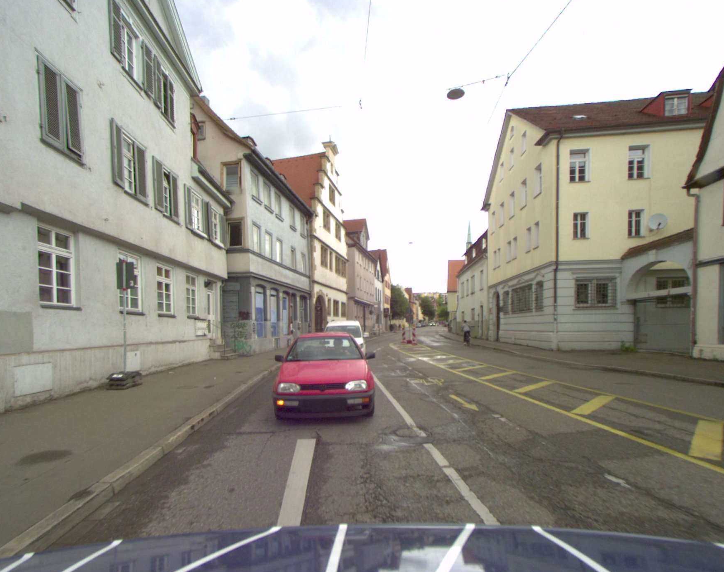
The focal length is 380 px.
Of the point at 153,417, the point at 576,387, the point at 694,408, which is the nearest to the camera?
the point at 153,417

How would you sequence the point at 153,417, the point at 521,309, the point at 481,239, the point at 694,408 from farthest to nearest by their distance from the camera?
1. the point at 481,239
2. the point at 521,309
3. the point at 694,408
4. the point at 153,417

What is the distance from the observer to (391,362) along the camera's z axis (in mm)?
15217

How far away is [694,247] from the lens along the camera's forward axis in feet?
50.7

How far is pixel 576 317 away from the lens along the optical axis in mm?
19564

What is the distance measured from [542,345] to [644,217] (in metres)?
7.72

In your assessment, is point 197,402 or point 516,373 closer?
point 197,402

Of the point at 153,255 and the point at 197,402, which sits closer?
the point at 197,402

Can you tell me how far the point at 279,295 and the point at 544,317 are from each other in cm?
1457

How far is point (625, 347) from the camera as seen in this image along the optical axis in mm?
18690

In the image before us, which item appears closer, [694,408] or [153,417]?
[153,417]

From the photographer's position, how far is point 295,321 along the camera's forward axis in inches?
958

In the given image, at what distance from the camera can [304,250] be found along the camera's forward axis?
26755 mm

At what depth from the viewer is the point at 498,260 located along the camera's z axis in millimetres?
29340

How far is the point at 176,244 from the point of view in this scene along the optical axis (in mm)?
12439

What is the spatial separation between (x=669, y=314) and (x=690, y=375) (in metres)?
10.2

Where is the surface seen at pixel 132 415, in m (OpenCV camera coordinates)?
(-4.13, 2.31, 6.32)

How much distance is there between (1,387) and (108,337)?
10.2ft

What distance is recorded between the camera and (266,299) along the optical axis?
63.5 ft

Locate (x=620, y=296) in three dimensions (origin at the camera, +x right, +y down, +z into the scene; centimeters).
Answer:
(1277, 66, 1952)

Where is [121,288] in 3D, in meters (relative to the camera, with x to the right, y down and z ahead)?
(-5.54, 0.08, 8.45)

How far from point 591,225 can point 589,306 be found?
4033 mm

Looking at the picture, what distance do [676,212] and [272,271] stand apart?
2007cm
